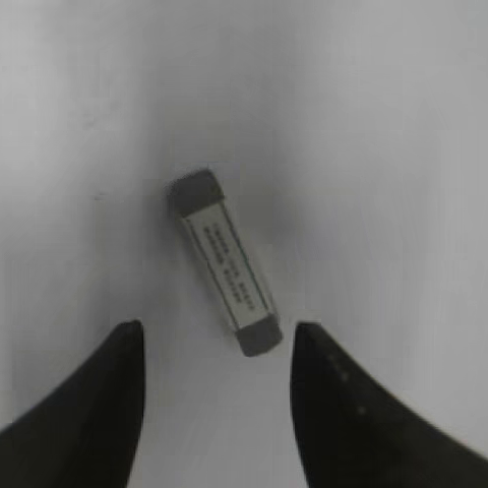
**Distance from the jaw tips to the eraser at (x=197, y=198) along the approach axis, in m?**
0.050

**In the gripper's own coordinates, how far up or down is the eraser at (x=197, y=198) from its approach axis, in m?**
0.028 up

